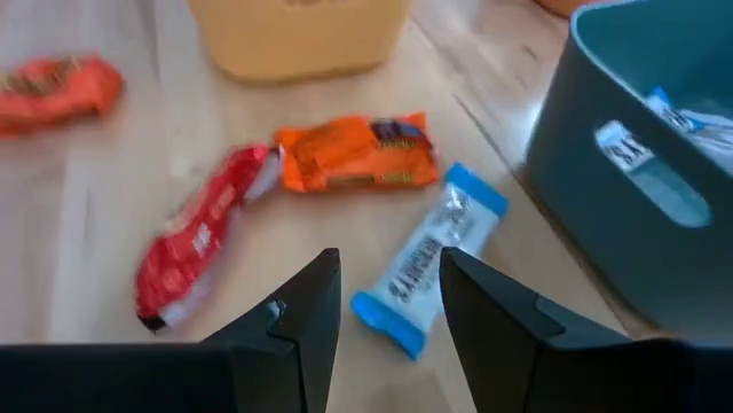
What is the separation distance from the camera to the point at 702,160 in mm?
110

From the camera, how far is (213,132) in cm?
20.3

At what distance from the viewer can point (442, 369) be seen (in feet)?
0.468

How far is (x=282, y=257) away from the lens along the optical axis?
0.164 meters

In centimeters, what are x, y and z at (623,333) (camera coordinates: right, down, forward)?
(11.1, 5.6, 15.8)

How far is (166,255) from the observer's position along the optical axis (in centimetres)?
13.7

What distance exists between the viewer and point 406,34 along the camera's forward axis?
10.96 inches

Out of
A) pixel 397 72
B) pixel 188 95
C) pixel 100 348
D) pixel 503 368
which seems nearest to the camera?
pixel 100 348

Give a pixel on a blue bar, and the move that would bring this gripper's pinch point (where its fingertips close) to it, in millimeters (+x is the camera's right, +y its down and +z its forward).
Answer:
(427,272), offset (15, 9, 40)

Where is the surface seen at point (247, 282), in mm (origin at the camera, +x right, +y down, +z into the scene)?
(-49, 33, 156)

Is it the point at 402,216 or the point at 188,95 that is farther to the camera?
the point at 188,95

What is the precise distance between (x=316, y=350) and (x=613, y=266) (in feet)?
0.484

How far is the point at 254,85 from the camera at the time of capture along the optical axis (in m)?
0.229

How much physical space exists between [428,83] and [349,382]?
188mm

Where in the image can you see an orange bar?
(357, 154)

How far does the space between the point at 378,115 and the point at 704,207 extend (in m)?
0.186

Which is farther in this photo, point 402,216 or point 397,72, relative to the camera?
point 397,72

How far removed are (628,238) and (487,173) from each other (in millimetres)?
75

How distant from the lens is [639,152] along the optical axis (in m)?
0.203
